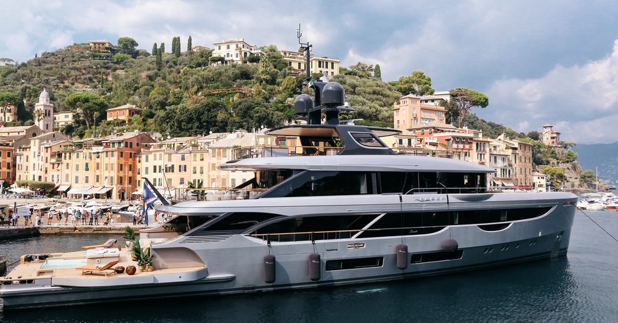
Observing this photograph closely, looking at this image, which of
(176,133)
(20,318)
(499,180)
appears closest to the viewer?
(20,318)

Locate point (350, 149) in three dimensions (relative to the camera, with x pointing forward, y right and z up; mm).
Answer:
(17750, 1574, 471)

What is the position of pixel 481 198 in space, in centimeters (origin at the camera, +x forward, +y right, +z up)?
(1831, 676, -146)

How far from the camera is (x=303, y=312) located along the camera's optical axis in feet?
47.8

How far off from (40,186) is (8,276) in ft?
183

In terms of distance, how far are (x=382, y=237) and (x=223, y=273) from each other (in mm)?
5643

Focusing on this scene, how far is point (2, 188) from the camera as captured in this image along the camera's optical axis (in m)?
65.4

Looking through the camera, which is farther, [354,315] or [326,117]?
[326,117]

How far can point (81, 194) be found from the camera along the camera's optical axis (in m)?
60.4

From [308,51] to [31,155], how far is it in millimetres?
62898

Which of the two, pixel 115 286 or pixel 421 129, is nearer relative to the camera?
pixel 115 286

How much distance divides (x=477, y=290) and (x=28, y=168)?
70.6 metres

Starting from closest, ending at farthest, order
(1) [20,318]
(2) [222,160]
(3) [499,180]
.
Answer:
(1) [20,318] < (2) [222,160] < (3) [499,180]

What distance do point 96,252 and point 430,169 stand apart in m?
12.2

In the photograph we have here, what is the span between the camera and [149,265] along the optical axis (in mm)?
14852

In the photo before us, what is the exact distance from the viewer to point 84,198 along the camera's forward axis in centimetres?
6009

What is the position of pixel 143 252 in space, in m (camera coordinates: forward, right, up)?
(14.81, -5.24, -2.90)

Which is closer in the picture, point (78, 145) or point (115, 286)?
point (115, 286)

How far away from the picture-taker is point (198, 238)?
14891 mm

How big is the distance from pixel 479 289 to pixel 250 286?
331 inches

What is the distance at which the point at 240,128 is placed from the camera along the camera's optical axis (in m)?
75.1

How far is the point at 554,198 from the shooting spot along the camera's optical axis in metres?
20.2

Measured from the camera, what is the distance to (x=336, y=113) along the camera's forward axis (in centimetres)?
1941
